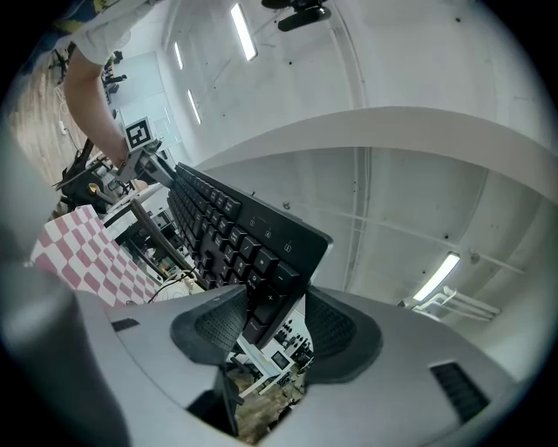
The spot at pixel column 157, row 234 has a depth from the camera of 850 mm.
